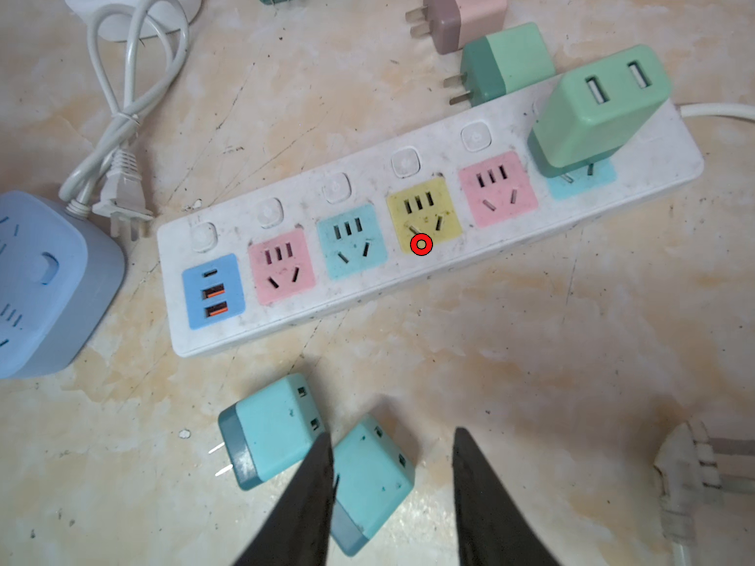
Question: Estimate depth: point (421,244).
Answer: Approximately 7 inches.

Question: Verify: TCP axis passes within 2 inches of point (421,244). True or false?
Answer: True.

